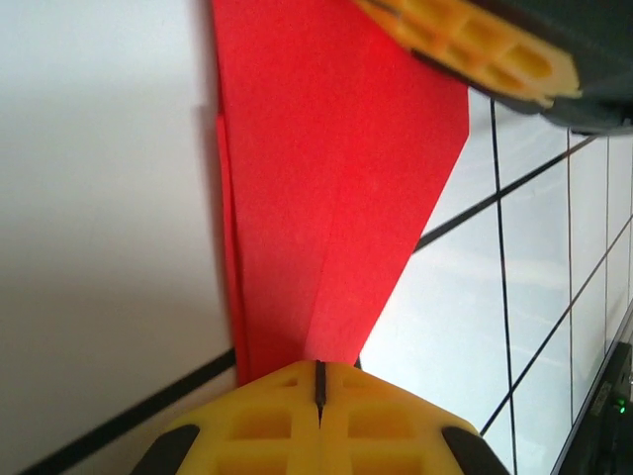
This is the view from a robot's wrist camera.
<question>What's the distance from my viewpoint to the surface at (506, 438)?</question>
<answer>About 0.195 m.</answer>
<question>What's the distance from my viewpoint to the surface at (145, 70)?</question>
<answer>About 0.066 m.</answer>
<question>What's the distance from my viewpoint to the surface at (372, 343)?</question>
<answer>About 0.115 m.</answer>
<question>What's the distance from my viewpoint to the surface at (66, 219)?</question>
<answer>About 0.060 m.</answer>
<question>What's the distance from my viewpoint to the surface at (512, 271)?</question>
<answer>About 0.183 m.</answer>
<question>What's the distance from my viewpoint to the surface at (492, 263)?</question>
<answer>About 0.167 m.</answer>
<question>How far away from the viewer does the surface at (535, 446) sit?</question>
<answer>About 0.228 m.</answer>
